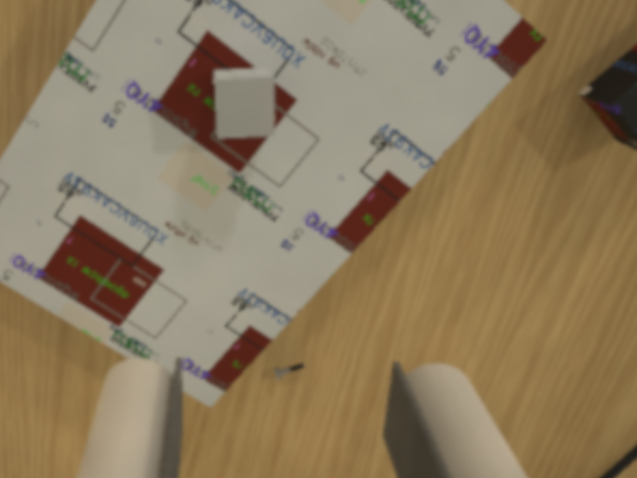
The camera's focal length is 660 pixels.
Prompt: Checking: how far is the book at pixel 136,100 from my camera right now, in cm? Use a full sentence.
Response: The range from the camera to the book at pixel 136,100 is 27.0 centimetres.

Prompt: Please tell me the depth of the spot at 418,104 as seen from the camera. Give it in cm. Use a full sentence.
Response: The distance between the lens and the spot at 418,104 is 29.1 centimetres.

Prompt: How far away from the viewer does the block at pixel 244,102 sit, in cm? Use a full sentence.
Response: Looking through the camera, the block at pixel 244,102 is about 25.6 centimetres away.

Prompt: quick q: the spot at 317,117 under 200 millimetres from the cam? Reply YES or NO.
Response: NO

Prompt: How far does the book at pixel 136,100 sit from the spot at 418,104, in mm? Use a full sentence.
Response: distance from the spot at 418,104 to the book at pixel 136,100 is roughly 118 millimetres

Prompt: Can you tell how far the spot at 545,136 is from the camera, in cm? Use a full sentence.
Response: The estimated depth of the spot at 545,136 from the camera is 34.2 centimetres.

